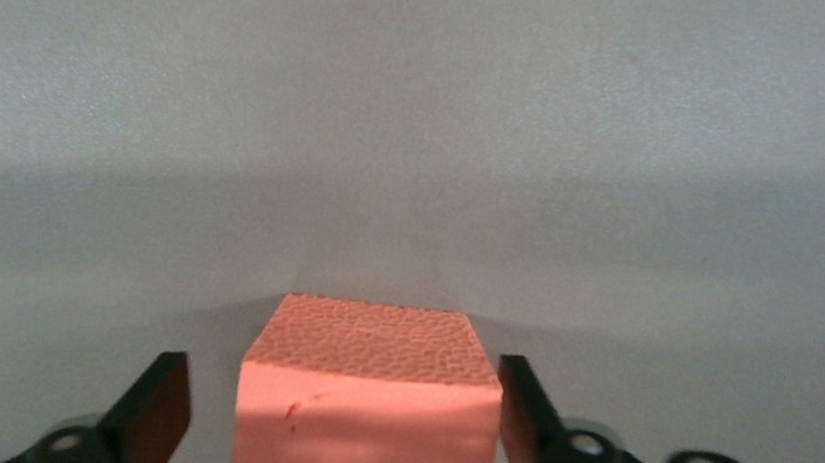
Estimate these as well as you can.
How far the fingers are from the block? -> 4.9 centimeters.
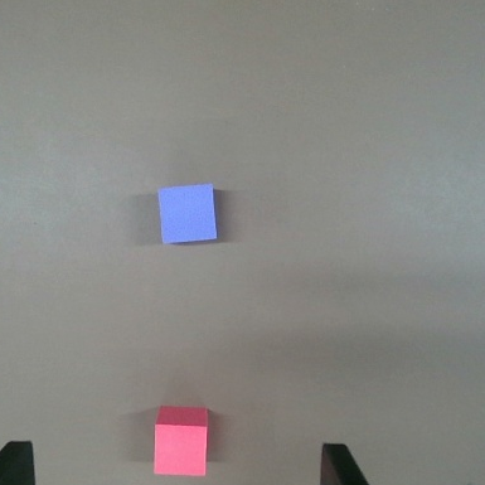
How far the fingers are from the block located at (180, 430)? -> 41.6 centimeters.
